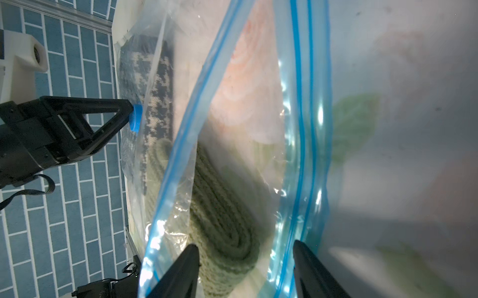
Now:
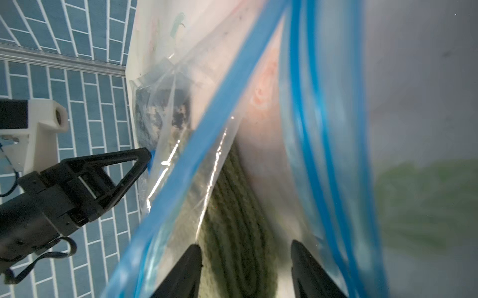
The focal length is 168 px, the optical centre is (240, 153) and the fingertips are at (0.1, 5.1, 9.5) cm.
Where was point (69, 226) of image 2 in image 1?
[47, 159]
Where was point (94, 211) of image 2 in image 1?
[74, 151]
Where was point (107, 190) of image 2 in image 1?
[87, 133]
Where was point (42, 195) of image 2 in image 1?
[20, 125]
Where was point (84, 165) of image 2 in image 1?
[64, 106]
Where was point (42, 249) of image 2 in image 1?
[19, 182]
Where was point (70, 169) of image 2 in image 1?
[49, 107]
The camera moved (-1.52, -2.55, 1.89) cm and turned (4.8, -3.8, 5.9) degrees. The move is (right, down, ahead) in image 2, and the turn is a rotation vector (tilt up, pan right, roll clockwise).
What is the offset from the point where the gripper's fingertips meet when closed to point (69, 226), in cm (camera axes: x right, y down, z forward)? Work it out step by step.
In image 1: (47, 159)
Lens distortion: small, but non-square pixels can throw off triangulation
Depth ~ 16.5 cm
Right of the camera ~ -16.9 cm
Down from the camera ~ 6.7 cm
Offset = (right, down, depth) - fingertips = (-16.9, 6.7, 16.5) - (0.1, 5.1, 9.5) = (-17.0, 1.6, 7.0) cm
Between the fingers? no
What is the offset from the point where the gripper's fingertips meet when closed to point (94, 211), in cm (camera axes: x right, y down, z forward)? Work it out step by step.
In image 1: (74, 151)
Lens distortion: small, but non-square pixels can throw off triangulation
Depth ~ 17.8 cm
Right of the camera ~ -15.5 cm
Down from the camera ~ 5.8 cm
Offset = (right, down, depth) - fingertips = (-15.5, 5.8, 17.8) - (0.1, 5.1, 9.5) = (-15.6, 0.7, 8.3) cm
Between the fingers? no
